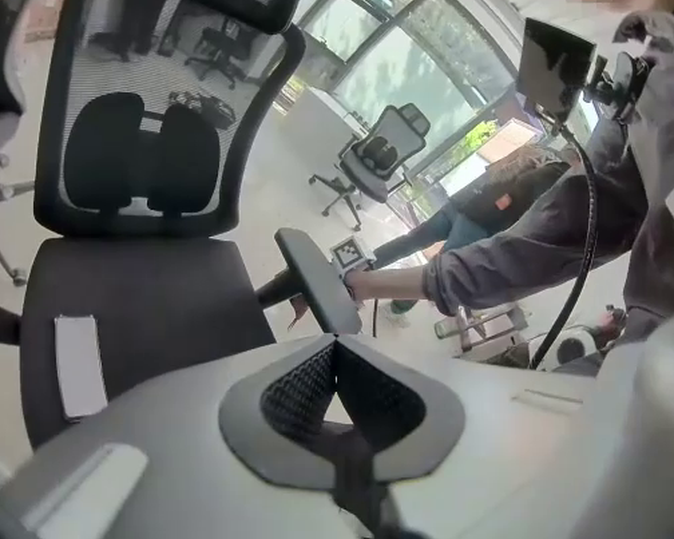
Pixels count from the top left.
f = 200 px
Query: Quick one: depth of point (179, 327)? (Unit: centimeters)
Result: 32.7 cm
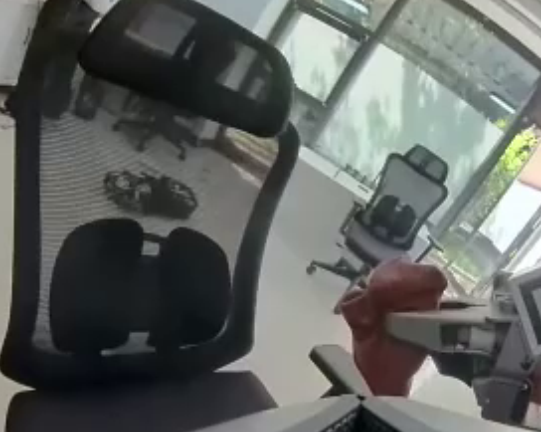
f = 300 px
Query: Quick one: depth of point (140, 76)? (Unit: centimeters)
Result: 46.6 cm
